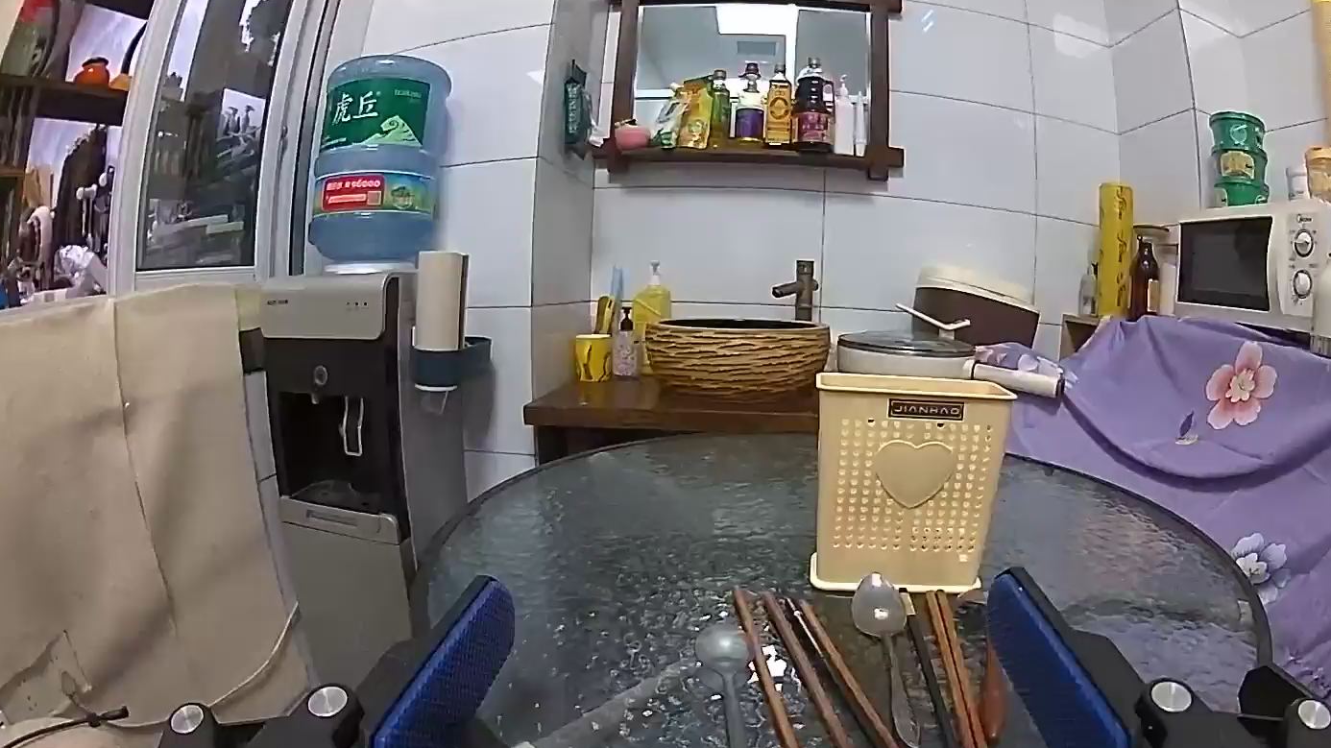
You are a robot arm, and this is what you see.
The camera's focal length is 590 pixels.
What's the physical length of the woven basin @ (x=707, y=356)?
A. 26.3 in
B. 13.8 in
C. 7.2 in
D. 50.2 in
B
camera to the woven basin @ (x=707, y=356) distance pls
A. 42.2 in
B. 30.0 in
A
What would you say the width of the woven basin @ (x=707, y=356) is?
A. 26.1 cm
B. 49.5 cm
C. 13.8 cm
C
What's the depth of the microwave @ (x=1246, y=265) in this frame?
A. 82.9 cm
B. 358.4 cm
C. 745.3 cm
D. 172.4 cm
A
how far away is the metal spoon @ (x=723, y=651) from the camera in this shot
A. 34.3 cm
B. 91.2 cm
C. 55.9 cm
A
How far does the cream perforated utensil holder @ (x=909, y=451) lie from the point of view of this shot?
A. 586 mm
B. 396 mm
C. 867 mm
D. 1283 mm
B
